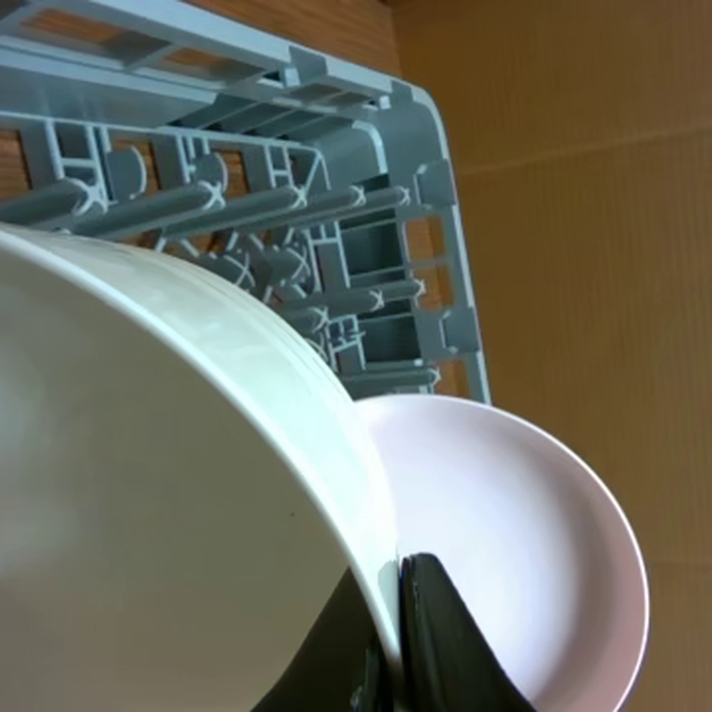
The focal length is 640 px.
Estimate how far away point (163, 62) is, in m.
0.243
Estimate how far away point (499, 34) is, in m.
0.541
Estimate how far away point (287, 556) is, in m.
0.132
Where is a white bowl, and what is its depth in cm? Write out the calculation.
Position in the image: (507, 507)
Opposite edges: (396, 396), (636, 672)
Apparent size = √((636 - 396)² + (672 - 396)²) = 366 px
Real size ≈ 15.1 cm
Distance = focal length · real size / apparent size = 640 · 15.1 / 366 = 26.4 cm
